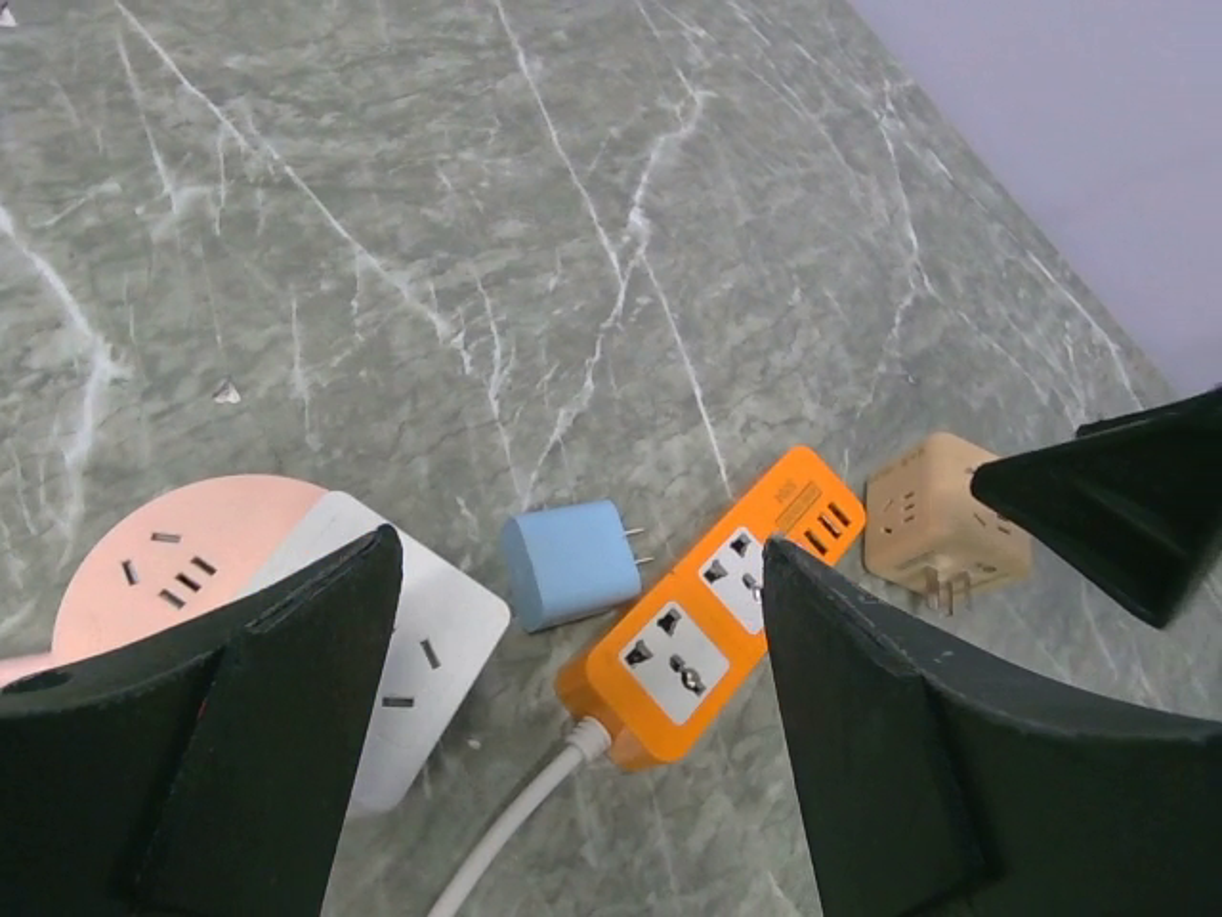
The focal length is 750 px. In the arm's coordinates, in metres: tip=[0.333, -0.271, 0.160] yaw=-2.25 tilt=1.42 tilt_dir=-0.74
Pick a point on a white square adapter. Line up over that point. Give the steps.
White square adapter: pixel (411, 640)
Spot straight below the gripper: (502, 631)
Error right in the image ≈ -0.023 m
Error up in the image ≈ -0.006 m
Image right, in the arm's axes = (cos(yaw), sin(yaw)) = (cos(-2.25), sin(-2.25)) = (-0.628, -0.778)
Image up, in the arm's axes = (-sin(yaw), cos(yaw)) = (0.778, -0.628)
Move = error right × image right + error up × image up = -0.023 × (-0.628, -0.778) + (-0.006) × (0.778, -0.628) = (0.010, 0.022) m
Target = tip + move = (0.333, -0.271) + (0.010, 0.022) = (0.343, -0.249) m
Distance to move = √(0.010² + 0.022²) = 0.024 m
Lined up before moving (within 0.02 m)? 0.024 ≥ 0.02, so no
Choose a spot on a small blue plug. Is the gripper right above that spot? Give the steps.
Small blue plug: pixel (569, 566)
Spot straight below the gripper: (502, 631)
Error right in the image ≈ 0.038 m
Error up in the image ≈ 0.046 m
Image right, in the arm's axes = (cos(yaw), sin(yaw)) = (cos(-2.25), sin(-2.25)) = (-0.628, -0.778)
Image up, in the arm's axes = (-sin(yaw), cos(yaw)) = (0.778, -0.628)
Move = error right × image right + error up × image up = 0.038 × (-0.628, -0.778) + 0.046 × (0.778, -0.628) = (0.012, -0.058) m
Target = tip + move = (0.333, -0.271) + (0.012, -0.058) = (0.345, -0.329) m
Distance to move = √(0.012² + (-0.058)²) = 0.059 m
Lined up (within 0.02 m)? 0.059 ≥ 0.02, so no
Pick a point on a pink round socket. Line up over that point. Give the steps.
Pink round socket: pixel (182, 564)
Spot straight below the gripper: (502, 631)
Error right in the image ≈ -0.086 m
Error up in the image ≈ 0.026 m
Image right, in the arm's axes = (cos(yaw), sin(yaw)) = (cos(-2.25), sin(-2.25)) = (-0.628, -0.778)
Image up, in the arm's axes = (-sin(yaw), cos(yaw)) = (0.778, -0.628)
Move = error right × image right + error up × image up = -0.086 × (-0.628, -0.778) + 0.026 × (0.778, -0.628) = (0.074, 0.051) m
Target = tip + move = (0.333, -0.271) + (0.074, 0.051) = (0.407, -0.220) m
Distance to move = √(0.074² + 0.051²) = 0.090 m
Lined up before moving (within 0.02 m)? 0.090 ≥ 0.02, so no
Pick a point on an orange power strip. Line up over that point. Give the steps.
Orange power strip: pixel (736, 602)
Spot straight below the gripper: (502, 631)
Error right in the image ≈ 0.107 m
Error up in the image ≈ 0.041 m
Image right, in the arm's axes = (cos(yaw), sin(yaw)) = (cos(-2.25), sin(-2.25)) = (-0.628, -0.778)
Image up, in the arm's axes = (-sin(yaw), cos(yaw)) = (0.778, -0.628)
Move = error right × image right + error up × image up = 0.107 × (-0.628, -0.778) + 0.041 × (0.778, -0.628) = (-0.035, -0.109) m
Target = tip + move = (0.333, -0.271) + (-0.035, -0.109) = (0.298, -0.380) m
Distance to move = √((-0.035)² + (-0.109)²) = 0.114 m
Lined up before moving (within 0.02 m)? 0.114 ≥ 0.02, so no
